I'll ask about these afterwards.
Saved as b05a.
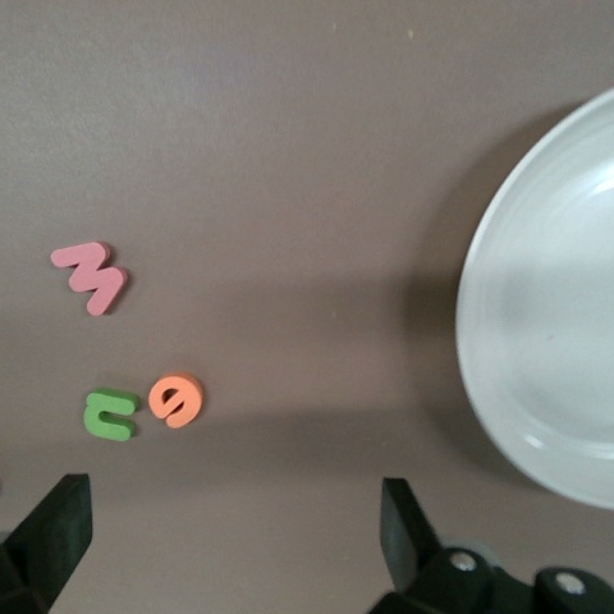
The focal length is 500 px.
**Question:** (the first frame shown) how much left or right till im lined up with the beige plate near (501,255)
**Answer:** Right: 12 centimeters

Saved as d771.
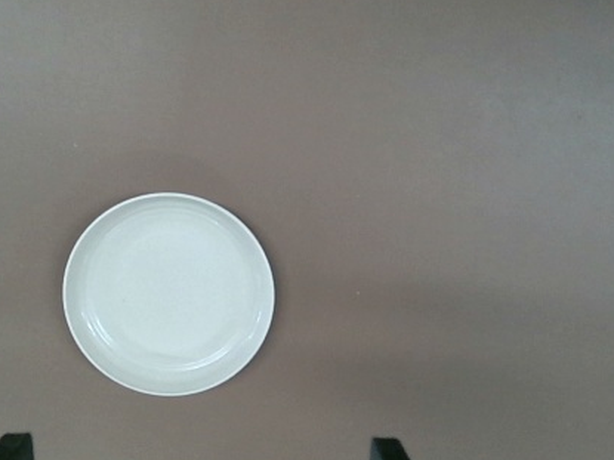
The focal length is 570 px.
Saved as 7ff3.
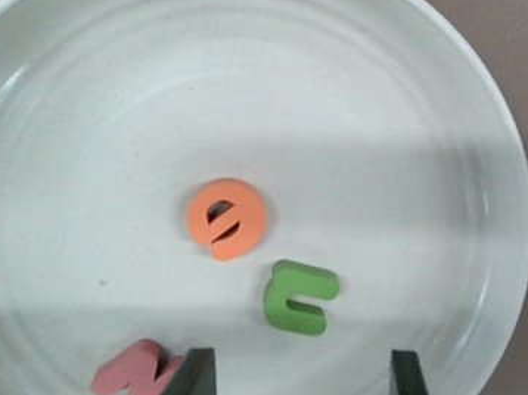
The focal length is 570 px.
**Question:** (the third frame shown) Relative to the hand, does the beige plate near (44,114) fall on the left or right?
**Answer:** Left

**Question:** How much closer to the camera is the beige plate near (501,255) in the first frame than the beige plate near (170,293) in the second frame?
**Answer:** 34 centimeters

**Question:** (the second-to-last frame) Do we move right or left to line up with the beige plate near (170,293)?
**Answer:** Left

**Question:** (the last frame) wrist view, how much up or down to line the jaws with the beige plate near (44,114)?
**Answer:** Up: 8 centimeters

